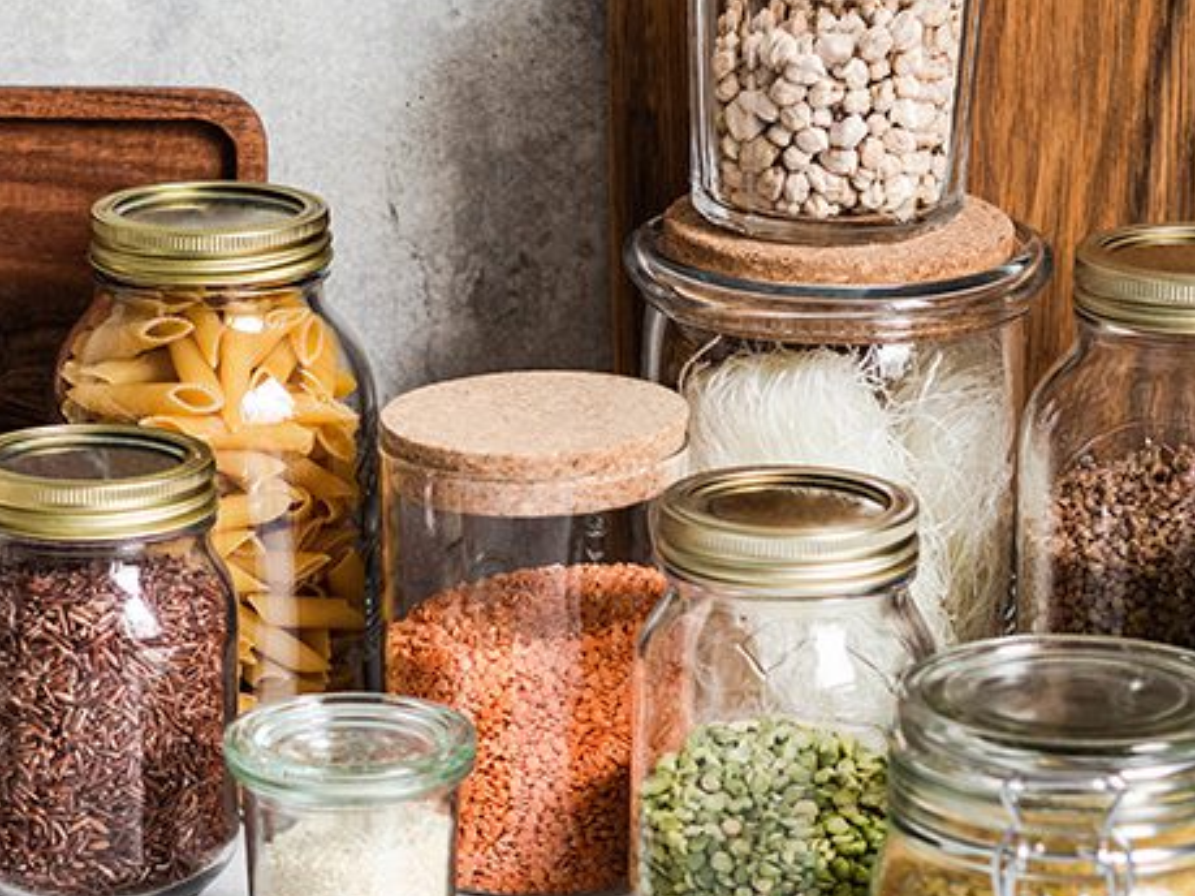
Would you say the small glass jar at (529, 605) is wider than 0.036m?
(A) No
(B) Yes
B
Would you say the glass jar at (251, 399) is wider than 0.06m?
(A) Yes
(B) No
A
From end to end, how long is the glass jar at (251, 399)?
(A) 0.16m
(B) 0.08m
A
Measure the small glass jar at (529, 605) for me, longest side.
(A) 0.15m
(B) 0.08m
A
